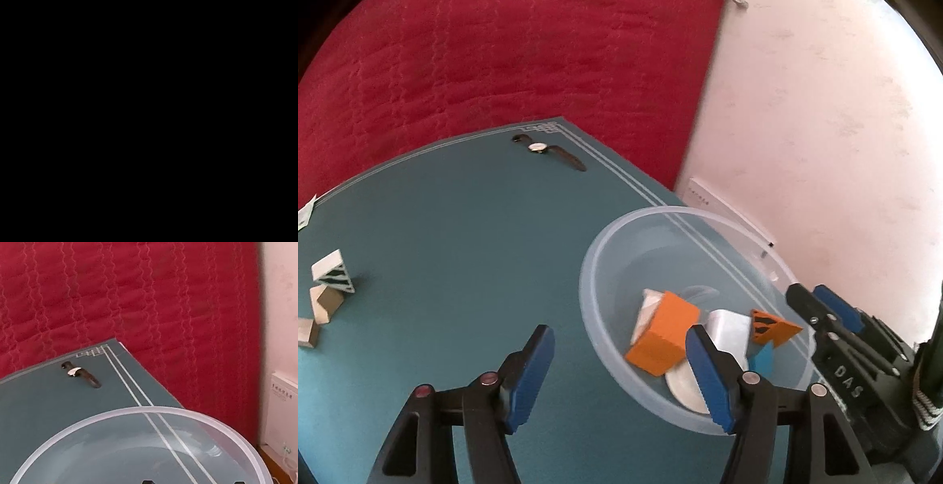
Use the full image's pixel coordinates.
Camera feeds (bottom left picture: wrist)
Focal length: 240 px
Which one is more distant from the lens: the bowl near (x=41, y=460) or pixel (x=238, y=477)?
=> bowl near (x=41, y=460)
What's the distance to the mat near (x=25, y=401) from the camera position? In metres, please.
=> 0.421
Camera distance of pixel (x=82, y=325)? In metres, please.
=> 0.645
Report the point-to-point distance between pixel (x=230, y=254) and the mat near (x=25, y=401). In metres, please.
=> 0.685
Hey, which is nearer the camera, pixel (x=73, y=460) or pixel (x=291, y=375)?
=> pixel (x=73, y=460)
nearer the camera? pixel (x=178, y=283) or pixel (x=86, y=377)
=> pixel (x=86, y=377)
